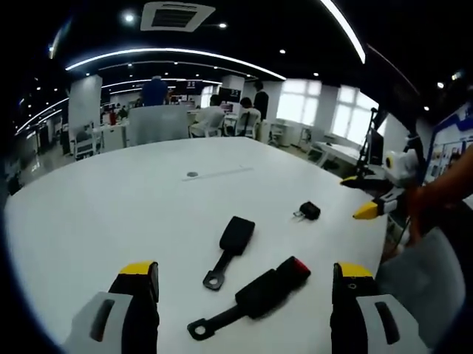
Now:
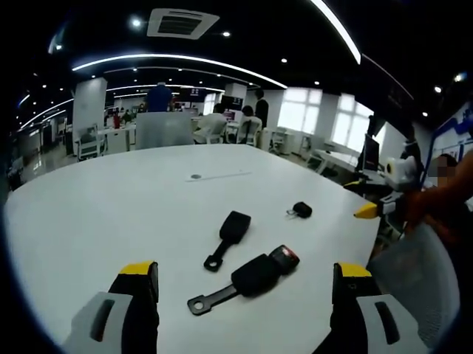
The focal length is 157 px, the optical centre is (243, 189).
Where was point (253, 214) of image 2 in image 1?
[257, 218]
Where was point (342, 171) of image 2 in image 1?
[344, 164]
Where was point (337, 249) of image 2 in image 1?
[347, 255]
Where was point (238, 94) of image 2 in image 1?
[235, 86]
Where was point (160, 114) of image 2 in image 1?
[155, 108]
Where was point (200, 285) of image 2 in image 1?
[201, 306]
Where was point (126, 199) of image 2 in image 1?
[117, 203]
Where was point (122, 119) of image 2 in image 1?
[117, 115]
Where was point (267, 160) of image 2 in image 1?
[268, 154]
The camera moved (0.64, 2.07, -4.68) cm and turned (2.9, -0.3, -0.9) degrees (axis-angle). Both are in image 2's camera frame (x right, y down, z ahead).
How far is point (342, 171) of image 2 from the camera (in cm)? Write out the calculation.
In image 1: (344, 164)
Lens distortion: too large to triangulate
Estimated depth ≈ 219.2 cm
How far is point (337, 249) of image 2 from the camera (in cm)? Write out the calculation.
In image 1: (347, 255)
Lens distortion: too large to triangulate
Estimated depth ≈ 31.7 cm
